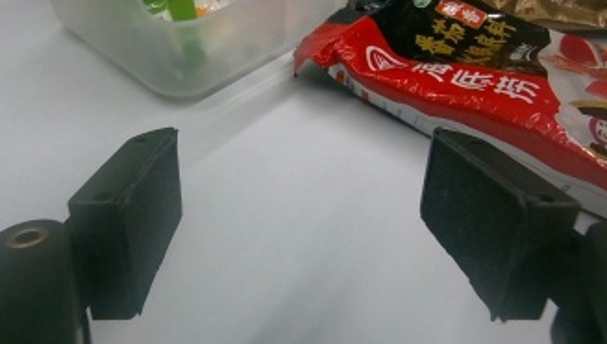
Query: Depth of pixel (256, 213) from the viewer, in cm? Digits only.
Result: 17.5
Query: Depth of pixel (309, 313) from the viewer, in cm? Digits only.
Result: 14.7
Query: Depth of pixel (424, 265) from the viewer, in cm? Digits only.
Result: 16.9
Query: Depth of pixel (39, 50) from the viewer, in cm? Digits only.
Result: 23.6
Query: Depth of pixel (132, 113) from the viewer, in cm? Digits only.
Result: 20.8
